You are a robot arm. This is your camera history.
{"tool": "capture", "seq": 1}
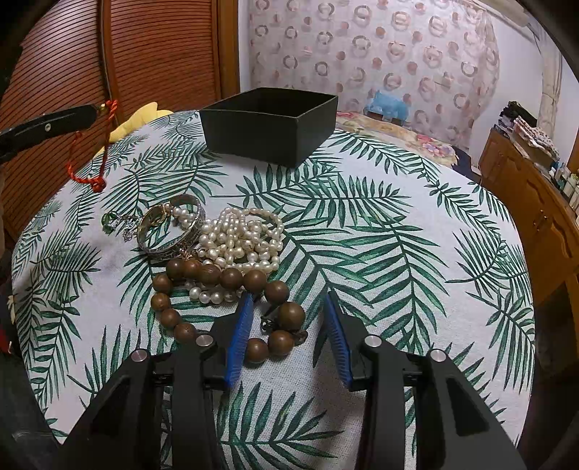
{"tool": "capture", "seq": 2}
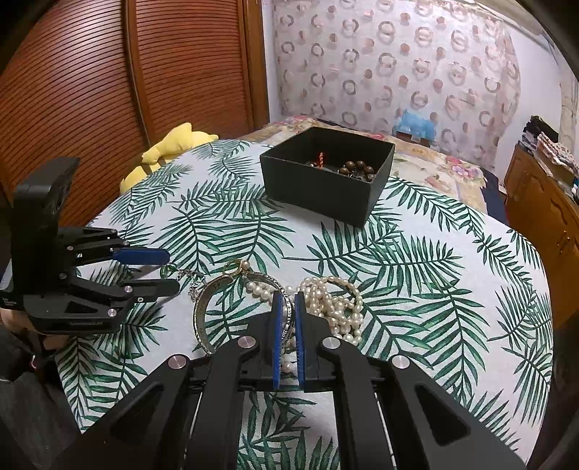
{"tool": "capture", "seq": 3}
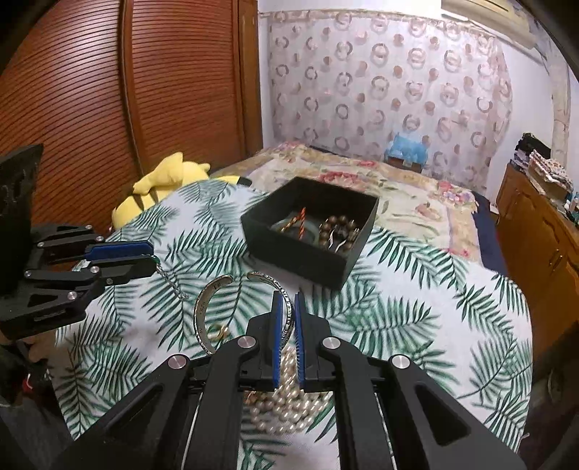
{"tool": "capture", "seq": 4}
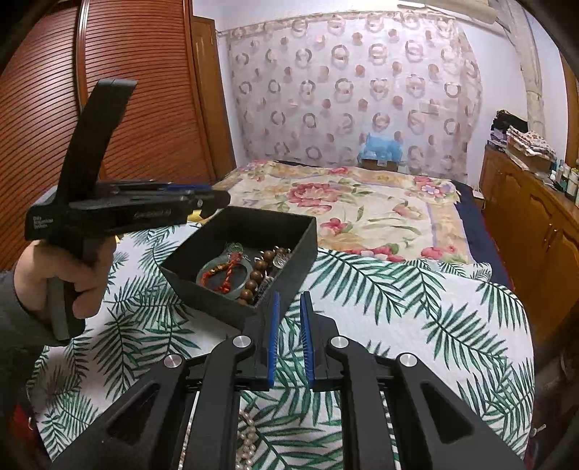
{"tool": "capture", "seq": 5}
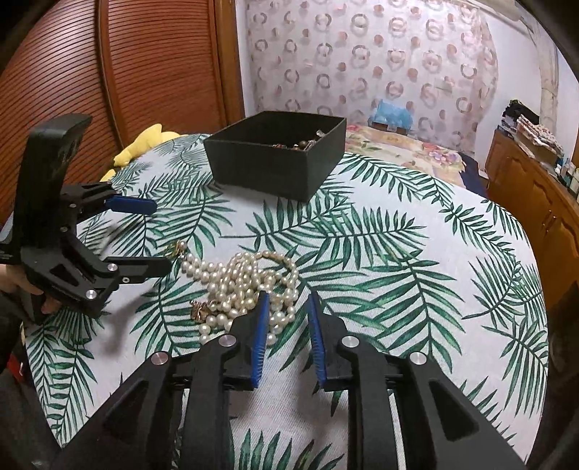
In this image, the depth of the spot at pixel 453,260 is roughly six inches.
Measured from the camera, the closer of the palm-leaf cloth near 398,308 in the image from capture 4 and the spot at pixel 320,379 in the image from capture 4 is the spot at pixel 320,379 in the image from capture 4.
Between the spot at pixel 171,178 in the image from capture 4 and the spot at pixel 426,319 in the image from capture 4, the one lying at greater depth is the spot at pixel 171,178 in the image from capture 4.
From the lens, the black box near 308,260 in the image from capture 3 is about nine inches away.
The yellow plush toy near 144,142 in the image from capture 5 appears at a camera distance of twenty-three inches.
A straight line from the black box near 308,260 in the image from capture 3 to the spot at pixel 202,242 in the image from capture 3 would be seven inches long.
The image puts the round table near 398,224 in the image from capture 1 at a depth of seven inches.
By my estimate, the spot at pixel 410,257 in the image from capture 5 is six inches from the camera.
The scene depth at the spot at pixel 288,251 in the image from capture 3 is nine inches.
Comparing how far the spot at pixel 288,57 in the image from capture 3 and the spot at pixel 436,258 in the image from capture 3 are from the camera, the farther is the spot at pixel 288,57 in the image from capture 3.
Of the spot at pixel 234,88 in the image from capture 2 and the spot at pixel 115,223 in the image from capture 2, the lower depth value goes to the spot at pixel 115,223 in the image from capture 2.
